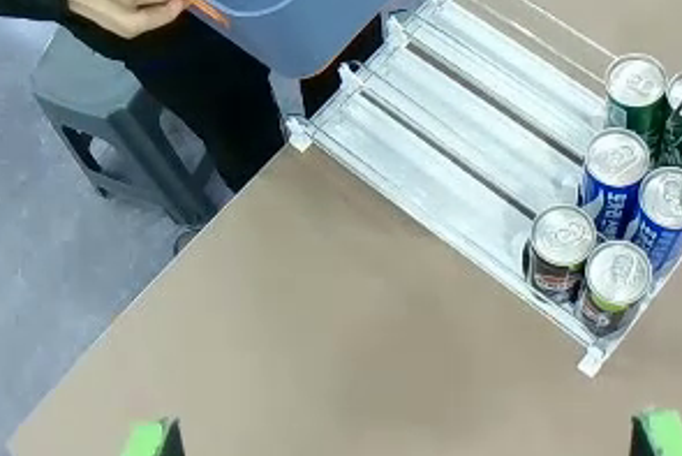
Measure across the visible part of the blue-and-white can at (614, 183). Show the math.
Actual size ≈ 4.4 cm
Endpoints: (584, 176), (637, 189)
Apparent size = √((637 − 584)² + (189 − 176)²) = 55 px
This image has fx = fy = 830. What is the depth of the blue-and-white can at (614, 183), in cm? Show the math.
Distance = focal length × actual size ÷ apparent size = 830 × 4.4 ÷ 55 = 66.4 cm
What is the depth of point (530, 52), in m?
0.86
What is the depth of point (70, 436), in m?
0.74
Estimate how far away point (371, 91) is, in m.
0.85
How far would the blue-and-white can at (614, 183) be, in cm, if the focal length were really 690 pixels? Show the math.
Distance = focal length × actual size ÷ apparent size = 690 × 4.4 ÷ 55 = 55.2 cm
